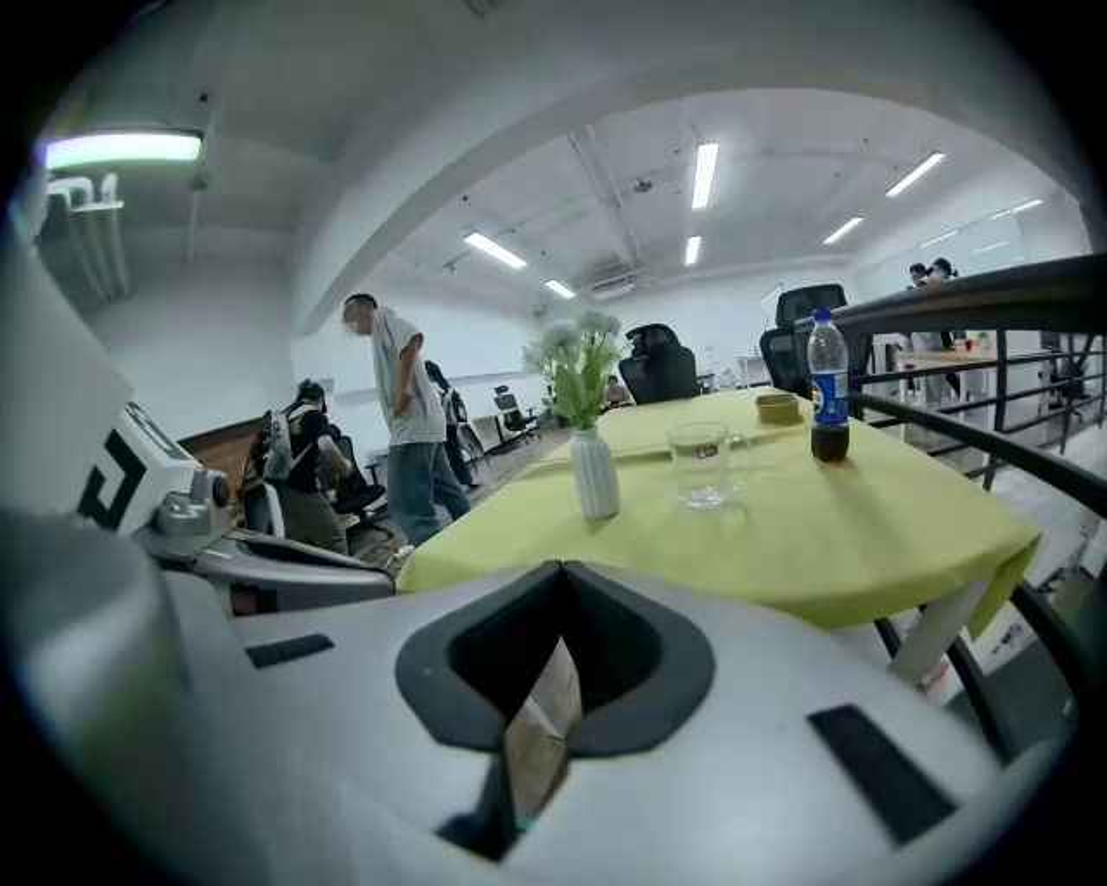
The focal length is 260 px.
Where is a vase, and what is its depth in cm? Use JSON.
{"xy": [595, 476], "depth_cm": 34.1}
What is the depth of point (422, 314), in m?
3.462
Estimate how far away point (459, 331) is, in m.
4.105
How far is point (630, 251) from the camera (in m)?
4.524
